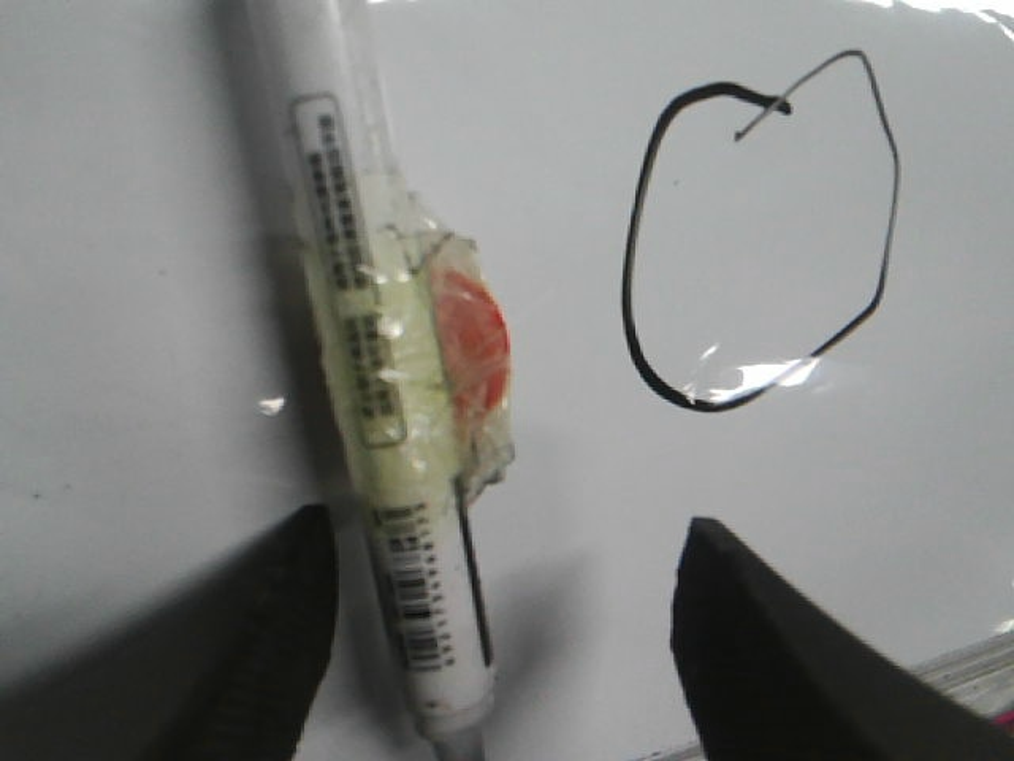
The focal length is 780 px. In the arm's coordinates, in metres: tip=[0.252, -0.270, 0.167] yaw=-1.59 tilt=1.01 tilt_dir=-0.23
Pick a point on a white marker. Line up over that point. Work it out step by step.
White marker: pixel (396, 428)
Spot straight below the gripper: (489, 585)
Error right in the image ≈ -0.021 m
Error up in the image ≈ 0.012 m
Image right, in the arm's axes = (cos(yaw), sin(yaw)) = (cos(-1.59), sin(-1.59)) = (-0.019, -1.000)
Image up, in the arm's axes = (-sin(yaw), cos(yaw)) = (1.000, -0.019)
Move = error right · image right + error up · image up = -0.021 · (-0.019, -1.000) + 0.012 · (1.000, -0.019) = (0.012, 0.021) m
New position = tip + move = (0.252, -0.270) + (0.012, 0.021) = (0.264, -0.249) m
Length of the move = √(0.012² + 0.021²) = 0.024 m
Lined up already (within 0.02 m)? 0.024 ≥ 0.02, so no
